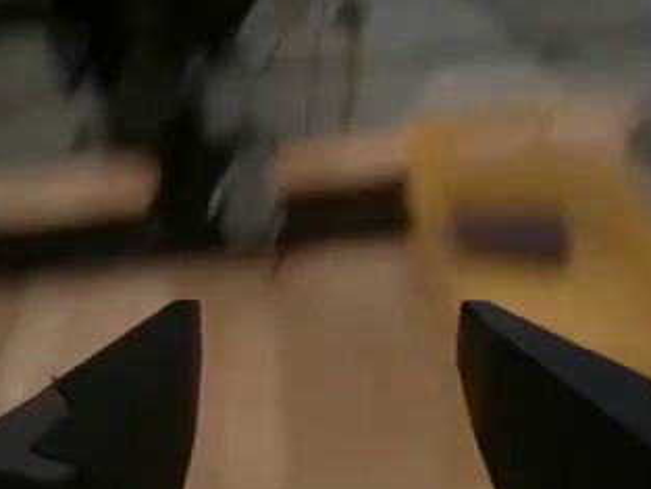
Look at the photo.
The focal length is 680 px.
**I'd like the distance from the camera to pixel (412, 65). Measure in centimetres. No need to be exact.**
264 centimetres or so.

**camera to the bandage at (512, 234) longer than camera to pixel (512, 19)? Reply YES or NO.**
NO.

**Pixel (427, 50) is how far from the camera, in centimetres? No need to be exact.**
It's 273 centimetres away.

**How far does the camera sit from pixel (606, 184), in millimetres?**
Close to 555 millimetres.

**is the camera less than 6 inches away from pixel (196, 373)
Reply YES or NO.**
YES.

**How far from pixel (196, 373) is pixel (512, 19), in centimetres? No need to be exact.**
They're about 311 centimetres apart.

